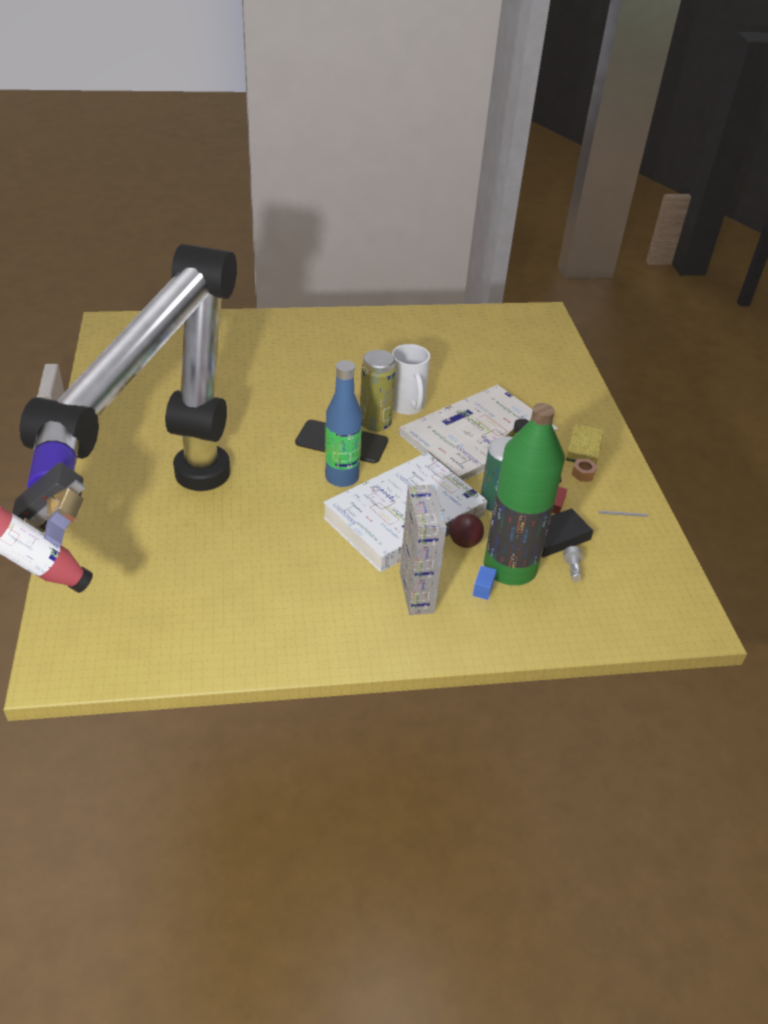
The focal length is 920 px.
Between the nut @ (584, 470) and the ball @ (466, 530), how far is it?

0.30 metres.

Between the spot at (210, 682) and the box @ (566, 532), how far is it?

0.62 metres.

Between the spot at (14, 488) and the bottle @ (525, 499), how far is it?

1.98 metres.

